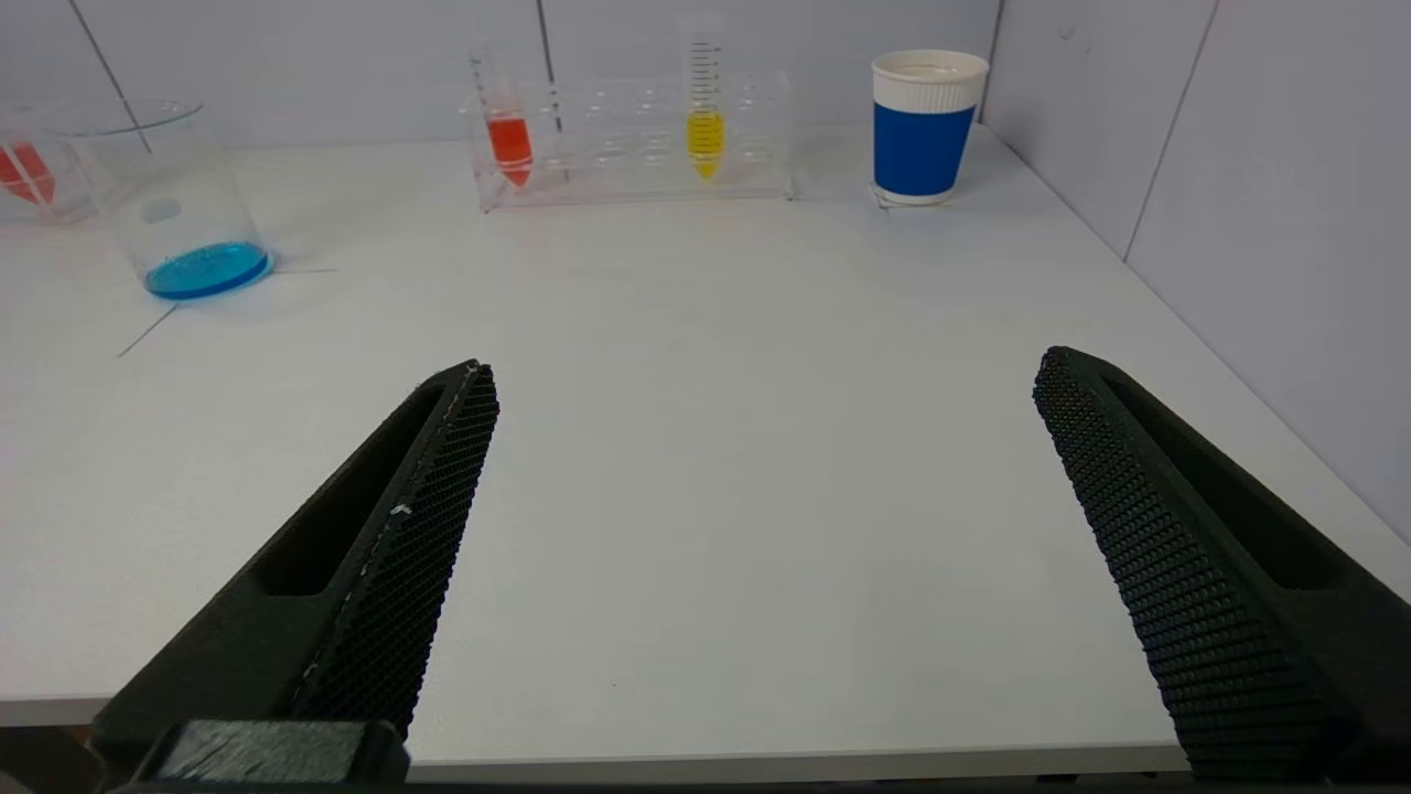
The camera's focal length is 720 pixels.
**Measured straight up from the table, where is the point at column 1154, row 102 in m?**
It's 0.089 meters up.

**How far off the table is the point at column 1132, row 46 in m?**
It's 0.109 meters up.

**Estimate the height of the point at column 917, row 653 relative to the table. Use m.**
Its height is 0.000 meters.

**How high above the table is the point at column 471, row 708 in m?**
It's 0.000 meters up.

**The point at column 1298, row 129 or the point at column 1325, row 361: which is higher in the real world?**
It's the point at column 1298, row 129.

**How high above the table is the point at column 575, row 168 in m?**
It's 0.024 meters up.

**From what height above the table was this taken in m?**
The camera is at 0.214 meters.

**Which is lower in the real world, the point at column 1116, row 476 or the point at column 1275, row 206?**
It's the point at column 1275, row 206.

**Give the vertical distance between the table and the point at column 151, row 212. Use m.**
It's 0.058 meters up.

